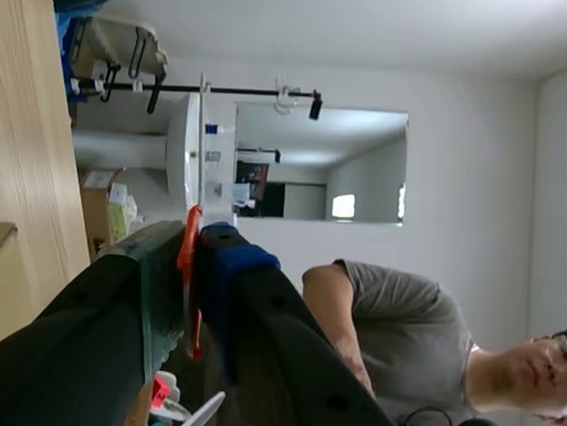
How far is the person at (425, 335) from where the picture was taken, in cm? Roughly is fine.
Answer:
101
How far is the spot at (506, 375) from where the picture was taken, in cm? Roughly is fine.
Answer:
97
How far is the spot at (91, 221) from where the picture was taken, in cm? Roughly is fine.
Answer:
204
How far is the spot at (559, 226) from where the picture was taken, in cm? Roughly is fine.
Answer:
245
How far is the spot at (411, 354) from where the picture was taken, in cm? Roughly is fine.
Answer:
100
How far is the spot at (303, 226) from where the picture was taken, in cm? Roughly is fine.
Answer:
258
